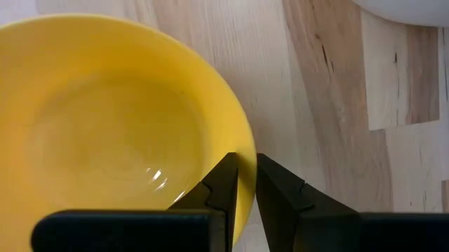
Please report the left/right offset of the yellow bowl at pixel [105, 126] from the gripper. Answer: Left by 3.1in.
camera view, up or down, to get the fingers pointed at the yellow bowl at pixel [105, 126] Answer: Up.
What is the depth gap between the gripper fingertips and the yellow bowl at pixel [105, 126], along the approach direction only? Answer: 1.0in.
